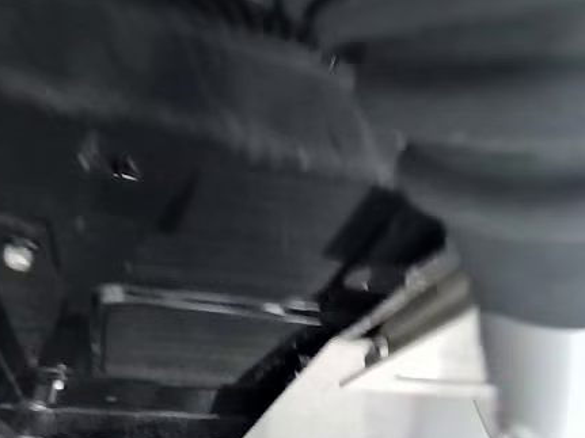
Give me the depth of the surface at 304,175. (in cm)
17.5
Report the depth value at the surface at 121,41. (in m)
0.127
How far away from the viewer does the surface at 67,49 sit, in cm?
12.8
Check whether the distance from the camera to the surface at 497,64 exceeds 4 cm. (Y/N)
Y
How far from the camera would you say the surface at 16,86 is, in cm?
13.4
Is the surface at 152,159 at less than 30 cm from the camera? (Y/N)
Y
